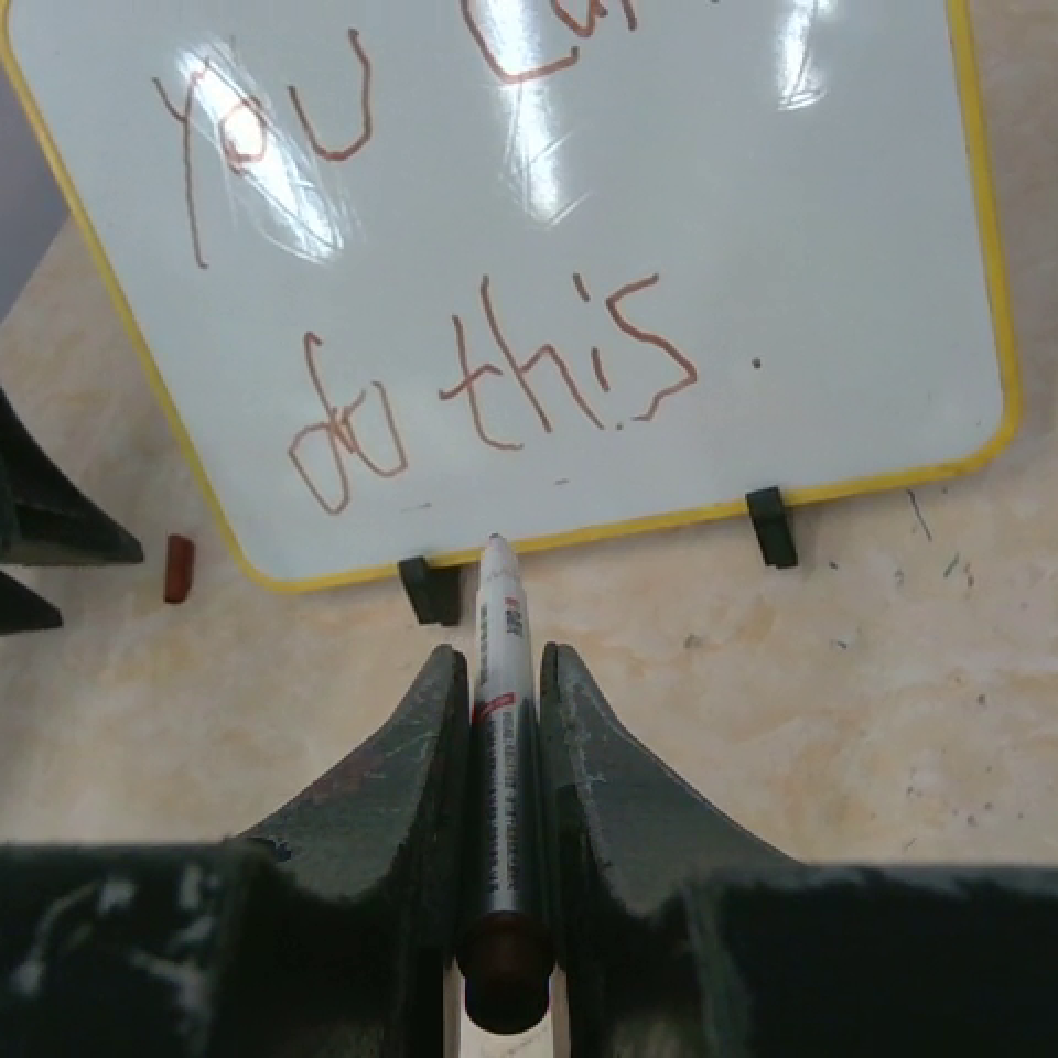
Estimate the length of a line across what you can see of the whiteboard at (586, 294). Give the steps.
True size: about 35.7 cm
Edges: (115, 294), (1003, 294)
Size in pixels = 1003 - 115 = 888 px
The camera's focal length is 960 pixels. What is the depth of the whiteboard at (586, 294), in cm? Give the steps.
Depth = focal length * true size / size in pixels = 960 * 35.7 / 888 = 38.6 cm
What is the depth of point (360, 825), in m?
0.080
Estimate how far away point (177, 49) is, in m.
0.362
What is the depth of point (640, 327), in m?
0.361
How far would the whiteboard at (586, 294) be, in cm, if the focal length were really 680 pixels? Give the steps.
Depth = focal length * true size / size in pixels = 680 * 35.7 / 888 = 27.3 cm
